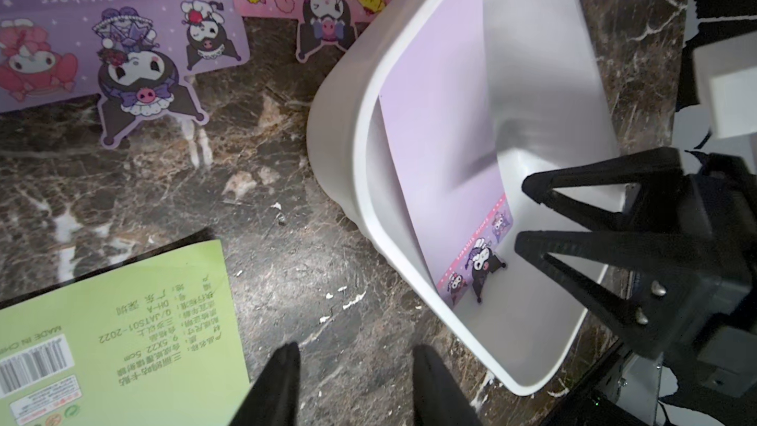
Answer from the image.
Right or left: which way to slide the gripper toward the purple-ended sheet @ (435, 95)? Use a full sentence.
In this image, the purple-ended sheet @ (435, 95) sits on the gripper's right.
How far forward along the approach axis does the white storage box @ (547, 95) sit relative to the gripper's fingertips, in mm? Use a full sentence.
In the pointing direction, the distance still to close between the jaws and the white storage box @ (547, 95) is 166 mm.
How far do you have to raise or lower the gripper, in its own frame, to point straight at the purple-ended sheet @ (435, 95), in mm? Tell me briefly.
It's 29 mm up in the gripper's frame.
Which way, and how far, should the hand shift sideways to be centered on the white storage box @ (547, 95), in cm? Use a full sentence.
I need to move sideways to line up with the white storage box @ (547, 95), and the move is 13 cm to the right.
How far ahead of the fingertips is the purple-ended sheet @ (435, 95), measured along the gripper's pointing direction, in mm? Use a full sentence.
The axial distance from the jaws to the purple-ended sheet @ (435, 95) is 132 mm.
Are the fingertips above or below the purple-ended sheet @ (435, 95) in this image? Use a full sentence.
The fingertips appear below the purple-ended sheet @ (435, 95) in the image.
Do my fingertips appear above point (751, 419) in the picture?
Yes.
